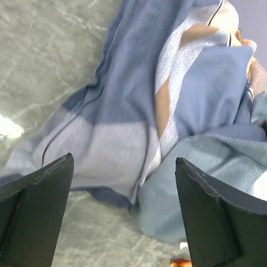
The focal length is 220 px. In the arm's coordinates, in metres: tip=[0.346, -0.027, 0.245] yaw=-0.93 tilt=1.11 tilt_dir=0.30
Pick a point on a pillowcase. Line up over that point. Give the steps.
Pillowcase: pixel (123, 111)
Where the gripper would land: (46, 159)
Gap right in the image: about 0.035 m
Gap up in the image: about 0.051 m
Image right, in the arm's axes = (cos(yaw), sin(yaw)) = (cos(-0.93), sin(-0.93)) = (0.598, -0.802)
Image up, in the arm's axes = (-sin(yaw), cos(yaw)) = (0.802, 0.598)
Move = gap right * image right + gap up * image up = 0.035 * (0.598, -0.802) + 0.051 * (0.802, 0.598) = (0.062, 0.002) m
New position = tip + move = (0.346, -0.027) + (0.062, 0.002) = (0.408, -0.025) m
Length of the move = sqrt(0.062^2 + 0.002^2) = 0.062 m
Lined up to begin with (within 0.02 m)? 0.062 >= 0.02, so no
